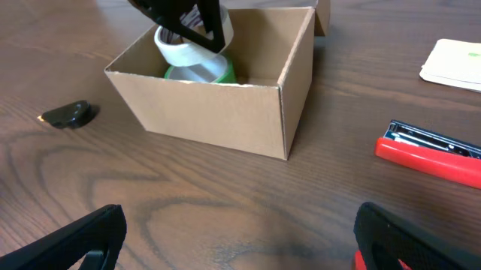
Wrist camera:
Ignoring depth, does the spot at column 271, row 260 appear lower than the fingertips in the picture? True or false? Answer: true
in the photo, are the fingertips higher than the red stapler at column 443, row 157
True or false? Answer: false
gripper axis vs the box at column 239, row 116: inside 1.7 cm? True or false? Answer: true
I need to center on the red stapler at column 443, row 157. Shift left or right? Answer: right
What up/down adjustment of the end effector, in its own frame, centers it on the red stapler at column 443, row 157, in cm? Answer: down by 3.2
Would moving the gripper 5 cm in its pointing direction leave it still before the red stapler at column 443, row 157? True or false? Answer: true
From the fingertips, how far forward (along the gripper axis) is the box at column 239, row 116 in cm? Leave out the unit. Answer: 13.7
